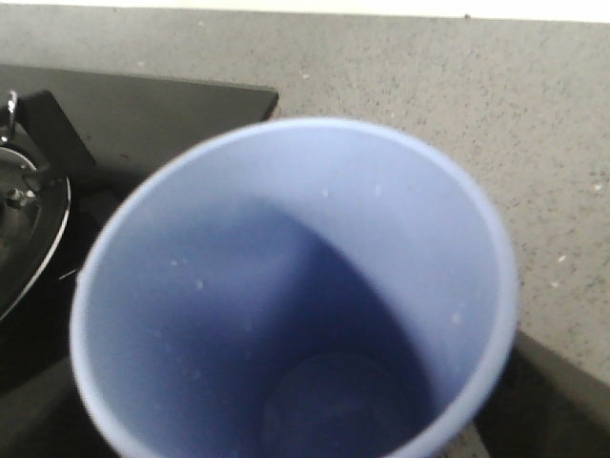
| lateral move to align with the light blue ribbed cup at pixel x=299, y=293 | left: 0.3 centimeters |
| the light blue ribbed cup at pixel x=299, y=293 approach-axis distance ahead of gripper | 3.0 centimeters |
